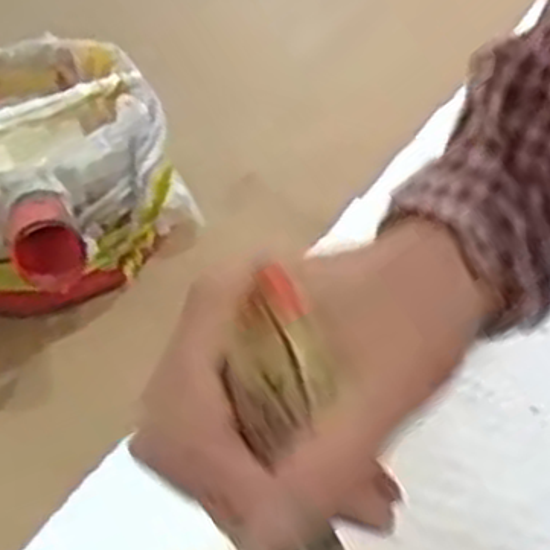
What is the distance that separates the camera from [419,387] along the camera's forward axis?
0.997ft

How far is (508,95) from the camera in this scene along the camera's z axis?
1.134 feet

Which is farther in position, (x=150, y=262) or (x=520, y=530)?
(x=150, y=262)

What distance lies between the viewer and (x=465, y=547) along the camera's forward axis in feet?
1.547

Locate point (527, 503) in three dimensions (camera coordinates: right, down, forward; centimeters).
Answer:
(11.5, 10.3, 49.5)

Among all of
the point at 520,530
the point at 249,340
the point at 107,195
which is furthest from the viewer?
the point at 107,195

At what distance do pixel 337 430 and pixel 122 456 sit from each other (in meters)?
0.271

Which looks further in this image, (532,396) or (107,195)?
(107,195)

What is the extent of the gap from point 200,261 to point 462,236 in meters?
0.442

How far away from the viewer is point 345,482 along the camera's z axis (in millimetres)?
290

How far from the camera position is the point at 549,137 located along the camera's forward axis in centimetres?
33.6

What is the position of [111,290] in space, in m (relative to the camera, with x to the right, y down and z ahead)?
(-0.106, 0.010, 0.731)

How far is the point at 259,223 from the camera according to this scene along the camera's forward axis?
0.795 m

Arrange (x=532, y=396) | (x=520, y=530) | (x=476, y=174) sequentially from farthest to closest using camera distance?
(x=532, y=396)
(x=520, y=530)
(x=476, y=174)

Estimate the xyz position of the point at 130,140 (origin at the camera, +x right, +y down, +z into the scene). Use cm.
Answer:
(-8.6, -7.9, 67.9)

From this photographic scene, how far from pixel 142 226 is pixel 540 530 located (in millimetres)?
329

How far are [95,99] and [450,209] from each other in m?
0.444

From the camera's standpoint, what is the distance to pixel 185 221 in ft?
2.520

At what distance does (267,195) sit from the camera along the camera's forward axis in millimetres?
818

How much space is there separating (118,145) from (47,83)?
0.183 metres

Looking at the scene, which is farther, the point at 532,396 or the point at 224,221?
the point at 224,221

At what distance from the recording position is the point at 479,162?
0.330 meters

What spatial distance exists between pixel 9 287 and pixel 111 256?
0.065m
